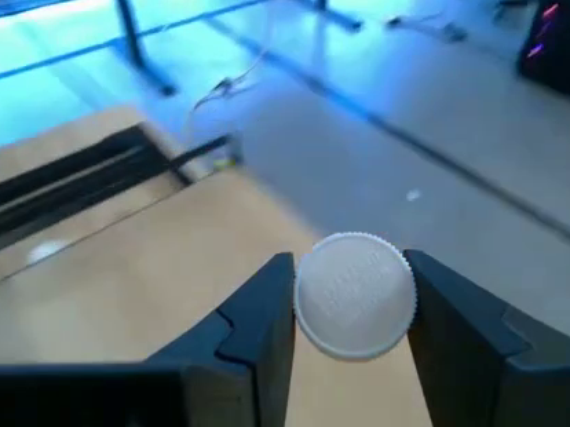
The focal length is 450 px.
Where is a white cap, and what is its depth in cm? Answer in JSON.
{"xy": [354, 281], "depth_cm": 9.3}
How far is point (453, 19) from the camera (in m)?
3.162
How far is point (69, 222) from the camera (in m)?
0.541
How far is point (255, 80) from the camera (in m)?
2.496
